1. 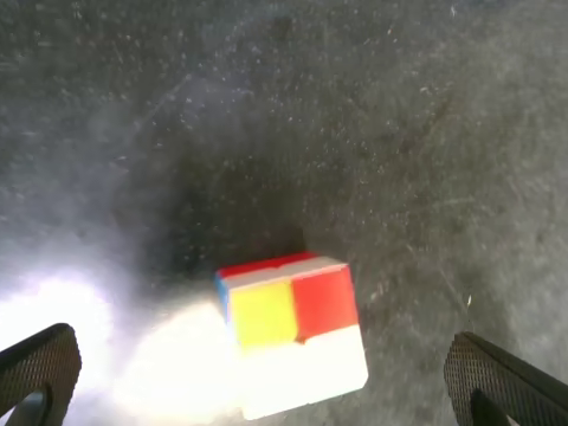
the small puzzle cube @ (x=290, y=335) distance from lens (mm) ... 154
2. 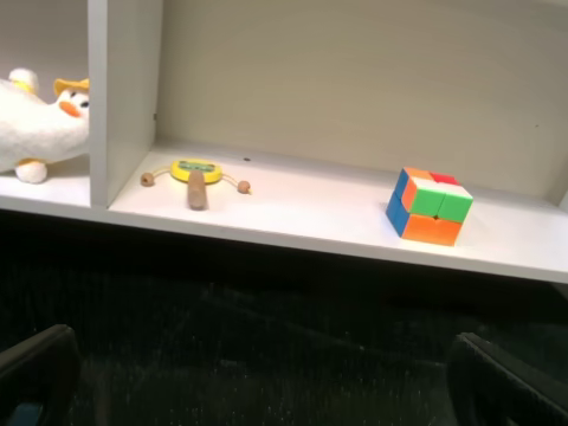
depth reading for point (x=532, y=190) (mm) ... 521
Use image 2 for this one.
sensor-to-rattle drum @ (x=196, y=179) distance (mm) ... 357
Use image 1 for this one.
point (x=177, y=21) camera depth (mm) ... 191
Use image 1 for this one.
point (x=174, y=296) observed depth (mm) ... 189
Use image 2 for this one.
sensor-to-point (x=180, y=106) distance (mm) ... 437
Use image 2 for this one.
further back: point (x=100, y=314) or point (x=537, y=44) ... point (x=537, y=44)
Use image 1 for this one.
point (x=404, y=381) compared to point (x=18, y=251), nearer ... point (x=18, y=251)
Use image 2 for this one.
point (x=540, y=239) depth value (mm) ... 409
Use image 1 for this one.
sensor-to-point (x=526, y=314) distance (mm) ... 240
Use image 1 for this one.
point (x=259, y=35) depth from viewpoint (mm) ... 202
